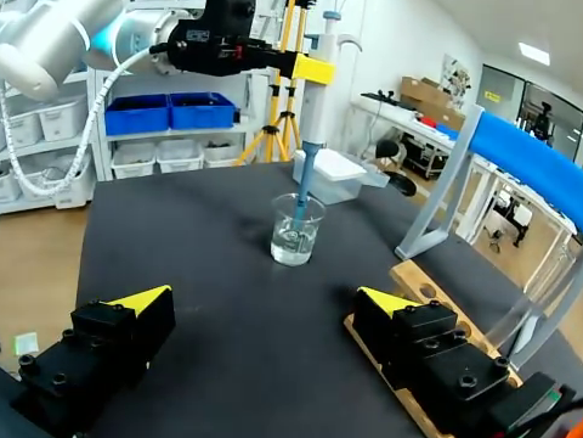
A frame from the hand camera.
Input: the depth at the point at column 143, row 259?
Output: approximately 30.7 cm
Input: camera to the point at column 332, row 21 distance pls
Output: approximately 19.6 cm
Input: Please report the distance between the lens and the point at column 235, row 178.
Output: approximately 53.9 cm
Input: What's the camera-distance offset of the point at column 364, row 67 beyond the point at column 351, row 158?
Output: approximately 181.6 cm
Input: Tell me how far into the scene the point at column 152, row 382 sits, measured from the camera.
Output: approximately 18.2 cm
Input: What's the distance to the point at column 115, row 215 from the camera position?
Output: approximately 36.3 cm
